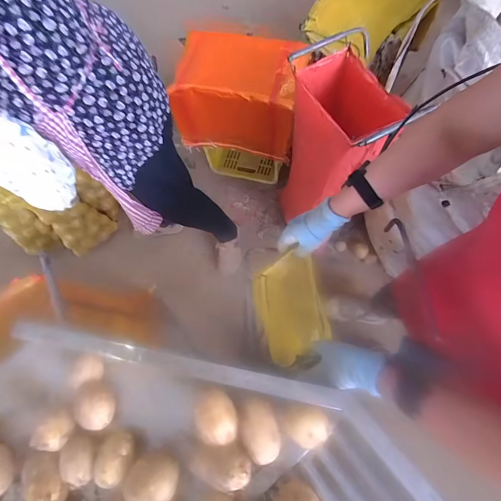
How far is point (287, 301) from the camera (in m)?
0.521
